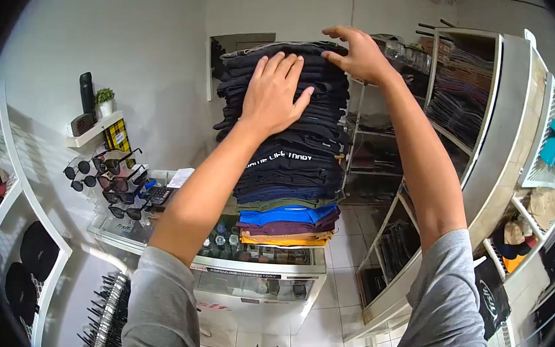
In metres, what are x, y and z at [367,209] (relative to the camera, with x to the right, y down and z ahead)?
(1.097, 0.451, 2.277)

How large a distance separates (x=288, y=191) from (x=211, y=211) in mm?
249

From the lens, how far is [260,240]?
57.6cm

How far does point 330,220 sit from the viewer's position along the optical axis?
0.519 metres

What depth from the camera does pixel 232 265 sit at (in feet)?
1.767

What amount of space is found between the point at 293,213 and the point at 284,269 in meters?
0.179

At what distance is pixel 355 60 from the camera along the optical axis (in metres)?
0.285

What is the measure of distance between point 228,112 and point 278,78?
149 millimetres

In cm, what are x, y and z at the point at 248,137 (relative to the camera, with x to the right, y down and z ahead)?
(-4.4, -5.5, 30.3)

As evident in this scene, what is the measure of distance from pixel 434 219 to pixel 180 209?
0.337 m

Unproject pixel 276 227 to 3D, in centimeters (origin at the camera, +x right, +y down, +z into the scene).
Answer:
(-0.4, 14.3, 52.6)

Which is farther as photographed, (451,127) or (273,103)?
(451,127)

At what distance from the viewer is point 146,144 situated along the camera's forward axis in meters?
1.057

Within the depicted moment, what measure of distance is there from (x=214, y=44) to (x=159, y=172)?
1637mm

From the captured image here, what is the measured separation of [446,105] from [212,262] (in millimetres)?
1091

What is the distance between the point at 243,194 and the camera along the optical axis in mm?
480

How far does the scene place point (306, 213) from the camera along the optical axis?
522 mm

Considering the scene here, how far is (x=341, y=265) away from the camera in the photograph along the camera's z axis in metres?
1.633

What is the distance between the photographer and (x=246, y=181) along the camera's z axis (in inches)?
17.93
